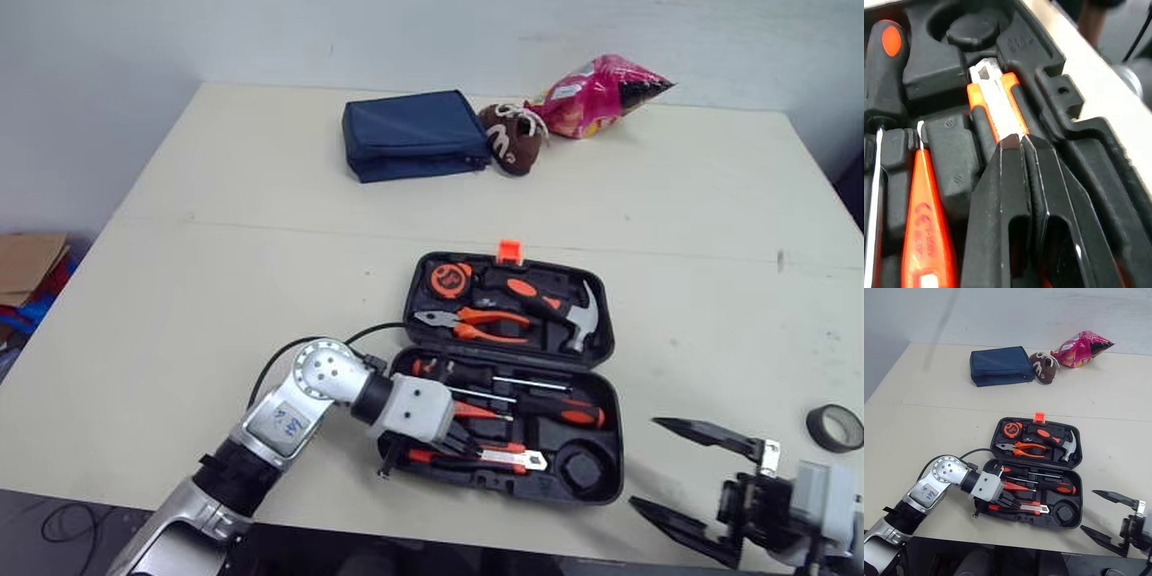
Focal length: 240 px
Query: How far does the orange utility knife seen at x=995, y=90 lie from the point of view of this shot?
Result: The camera is 12.3 centimetres from the orange utility knife seen at x=995, y=90.
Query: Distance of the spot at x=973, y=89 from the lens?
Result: Approximately 12.3 centimetres.
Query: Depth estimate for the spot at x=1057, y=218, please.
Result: 5.8 centimetres, roughly.
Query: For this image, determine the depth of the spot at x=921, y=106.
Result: The depth is 13.4 centimetres.
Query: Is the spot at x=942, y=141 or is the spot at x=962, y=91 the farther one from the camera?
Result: It would be the spot at x=962, y=91.
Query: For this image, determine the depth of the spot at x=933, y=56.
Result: Approximately 13.9 centimetres.
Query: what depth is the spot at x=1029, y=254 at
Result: The camera is 6.7 centimetres from the spot at x=1029, y=254.
